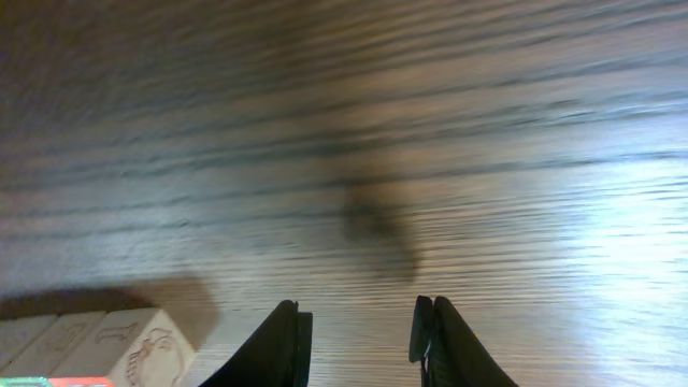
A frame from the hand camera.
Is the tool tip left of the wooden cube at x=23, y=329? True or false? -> false
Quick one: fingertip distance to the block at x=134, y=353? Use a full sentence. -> The gap from the gripper tips to the block at x=134, y=353 is around 0.088 m.
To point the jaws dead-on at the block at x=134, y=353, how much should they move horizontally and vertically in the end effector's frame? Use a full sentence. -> The in-plane displacement from the gripper axis to the block at x=134, y=353 amounts to 0.077 m to the left and 0.037 m down.
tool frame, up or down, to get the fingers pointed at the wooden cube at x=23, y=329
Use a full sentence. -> In gripper coordinates, the vertical direction toward the wooden cube at x=23, y=329 is down.
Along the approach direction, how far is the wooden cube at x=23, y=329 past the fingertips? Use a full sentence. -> Moving straight along its axis, the tool tip reaches the level of the wooden cube at x=23, y=329 after 0.046 m.
